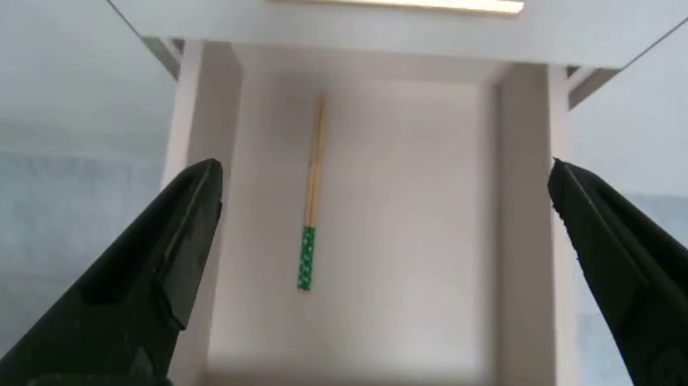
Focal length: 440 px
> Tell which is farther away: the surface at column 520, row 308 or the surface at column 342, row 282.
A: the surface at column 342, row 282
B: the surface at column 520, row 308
A: the surface at column 342, row 282
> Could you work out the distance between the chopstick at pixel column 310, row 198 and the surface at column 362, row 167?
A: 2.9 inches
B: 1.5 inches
A: 2.9 inches
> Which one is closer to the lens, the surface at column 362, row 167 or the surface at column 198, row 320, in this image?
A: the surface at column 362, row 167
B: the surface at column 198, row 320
B: the surface at column 198, row 320
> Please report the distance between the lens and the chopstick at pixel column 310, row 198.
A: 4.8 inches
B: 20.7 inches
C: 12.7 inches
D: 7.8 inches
B: 20.7 inches
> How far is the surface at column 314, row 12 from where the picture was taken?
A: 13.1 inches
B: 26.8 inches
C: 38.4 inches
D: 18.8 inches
A: 13.1 inches
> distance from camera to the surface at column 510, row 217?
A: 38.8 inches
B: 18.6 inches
B: 18.6 inches
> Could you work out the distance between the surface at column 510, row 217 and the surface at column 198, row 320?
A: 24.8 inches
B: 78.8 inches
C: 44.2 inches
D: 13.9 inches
D: 13.9 inches
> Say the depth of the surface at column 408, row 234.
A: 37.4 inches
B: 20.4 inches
B: 20.4 inches
